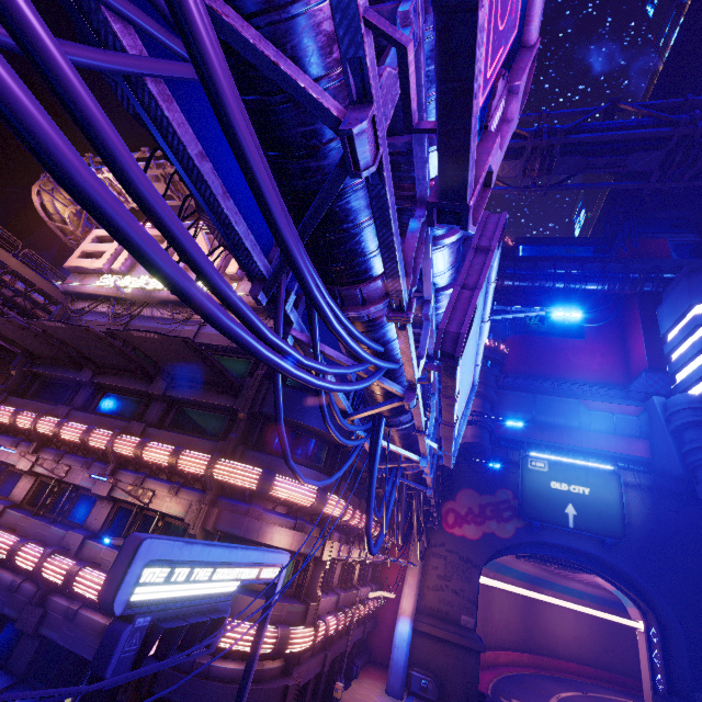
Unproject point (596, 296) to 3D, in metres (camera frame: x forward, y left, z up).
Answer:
(50.16, -35.03, 7.76)

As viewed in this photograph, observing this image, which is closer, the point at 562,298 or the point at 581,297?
the point at 562,298

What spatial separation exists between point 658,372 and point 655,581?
21.9m

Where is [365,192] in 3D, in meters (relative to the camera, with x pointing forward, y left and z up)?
(3.85, -0.16, 1.74)

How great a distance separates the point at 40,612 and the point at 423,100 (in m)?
19.5

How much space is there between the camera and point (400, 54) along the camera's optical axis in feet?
7.66

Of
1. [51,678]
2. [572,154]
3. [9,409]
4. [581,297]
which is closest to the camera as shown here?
[51,678]

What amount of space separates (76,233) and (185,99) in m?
32.6

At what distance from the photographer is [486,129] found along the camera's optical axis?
3445mm

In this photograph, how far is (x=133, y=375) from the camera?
695 inches

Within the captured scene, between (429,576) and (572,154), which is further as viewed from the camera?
(429,576)

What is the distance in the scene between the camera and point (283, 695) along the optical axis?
12375 mm

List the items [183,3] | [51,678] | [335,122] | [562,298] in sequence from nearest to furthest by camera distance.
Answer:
[183,3] < [335,122] < [51,678] < [562,298]

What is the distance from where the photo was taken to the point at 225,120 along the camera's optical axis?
1.82 meters

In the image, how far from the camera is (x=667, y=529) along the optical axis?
88.7 feet

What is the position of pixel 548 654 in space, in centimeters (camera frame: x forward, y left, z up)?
(4844, -2732, -4185)

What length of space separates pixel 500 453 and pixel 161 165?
112ft

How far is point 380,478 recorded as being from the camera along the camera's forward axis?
25.2 metres

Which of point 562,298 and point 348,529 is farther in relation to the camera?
point 562,298

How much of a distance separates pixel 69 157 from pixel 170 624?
6088 mm

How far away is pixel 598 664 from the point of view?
166ft

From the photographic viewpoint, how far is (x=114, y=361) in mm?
17406

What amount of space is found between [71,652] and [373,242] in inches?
695
